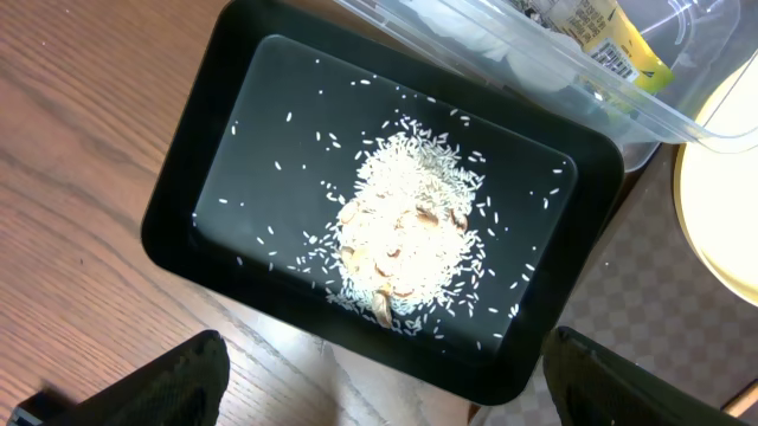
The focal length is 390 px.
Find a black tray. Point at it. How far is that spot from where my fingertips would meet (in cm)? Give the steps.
Where the fingertips would meet: at (378, 350), depth ≈ 9.5 cm
Black tray: at (178, 225), depth ≈ 27.7 cm
Ahead = object depth − fingertip depth = 27.7 − 9.5 = 18.2 cm
Right of the fingertips ≈ -14.7 cm
Down from the fingertips ≈ -2.5 cm
Straight-line distance = √(ahead² + right² + down²) = √(18.2² + (-14.7)² + (-2.5)²) = 23.5 cm
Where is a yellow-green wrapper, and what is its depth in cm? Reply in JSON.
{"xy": [616, 43], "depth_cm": 23.7}
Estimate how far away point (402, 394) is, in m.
0.292
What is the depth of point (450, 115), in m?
0.273
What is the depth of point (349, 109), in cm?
27.7
